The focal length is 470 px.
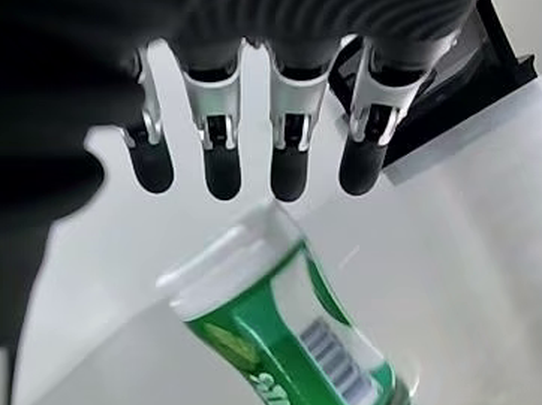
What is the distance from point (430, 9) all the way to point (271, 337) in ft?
0.32

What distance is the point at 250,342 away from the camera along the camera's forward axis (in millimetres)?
143

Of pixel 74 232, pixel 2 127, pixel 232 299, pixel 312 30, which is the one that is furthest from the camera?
pixel 74 232

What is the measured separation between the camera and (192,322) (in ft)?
0.47

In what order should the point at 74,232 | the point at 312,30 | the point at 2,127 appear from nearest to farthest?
the point at 2,127 < the point at 312,30 < the point at 74,232

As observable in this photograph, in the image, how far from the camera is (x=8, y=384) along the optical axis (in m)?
0.06

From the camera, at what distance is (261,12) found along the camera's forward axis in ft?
0.27

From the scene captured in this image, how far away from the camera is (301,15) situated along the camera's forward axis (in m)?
0.08

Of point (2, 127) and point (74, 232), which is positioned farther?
point (74, 232)

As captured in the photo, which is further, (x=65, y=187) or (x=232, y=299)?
(x=232, y=299)

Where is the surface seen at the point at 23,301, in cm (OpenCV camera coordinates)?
(-3.2, 1.3, 5.9)

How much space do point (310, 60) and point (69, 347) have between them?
0.69 m

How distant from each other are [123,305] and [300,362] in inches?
25.50

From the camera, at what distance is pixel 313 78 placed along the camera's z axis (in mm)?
149

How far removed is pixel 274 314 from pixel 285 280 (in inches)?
0.45

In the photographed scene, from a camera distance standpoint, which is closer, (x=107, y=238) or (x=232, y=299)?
(x=232, y=299)

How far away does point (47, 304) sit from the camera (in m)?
0.69

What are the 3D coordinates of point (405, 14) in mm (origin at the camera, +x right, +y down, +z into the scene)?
(22, -31, 87)

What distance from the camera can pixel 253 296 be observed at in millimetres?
143

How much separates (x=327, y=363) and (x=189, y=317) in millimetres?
47

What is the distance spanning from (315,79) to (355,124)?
1.9 cm

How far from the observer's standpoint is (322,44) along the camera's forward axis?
0.386ft

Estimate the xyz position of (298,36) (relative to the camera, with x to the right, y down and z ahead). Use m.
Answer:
(0.005, -0.029, 0.089)
